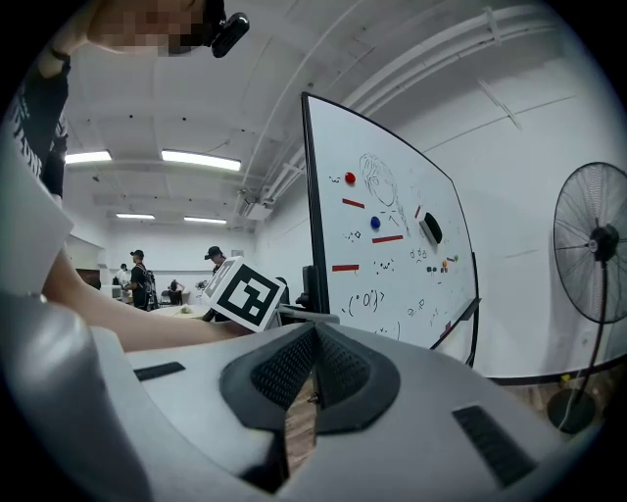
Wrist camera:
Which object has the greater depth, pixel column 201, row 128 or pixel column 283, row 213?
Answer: Looks like pixel column 283, row 213.
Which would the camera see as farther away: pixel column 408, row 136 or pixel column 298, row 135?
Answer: Pixel column 298, row 135 lies farther out.
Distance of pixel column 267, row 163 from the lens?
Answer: 3.03 m, roughly.
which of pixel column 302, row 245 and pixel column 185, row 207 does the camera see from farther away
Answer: Pixel column 185, row 207 is more distant.
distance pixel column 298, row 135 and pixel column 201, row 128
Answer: ~1.87 m
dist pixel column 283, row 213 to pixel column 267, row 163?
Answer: Around 1.25 m.
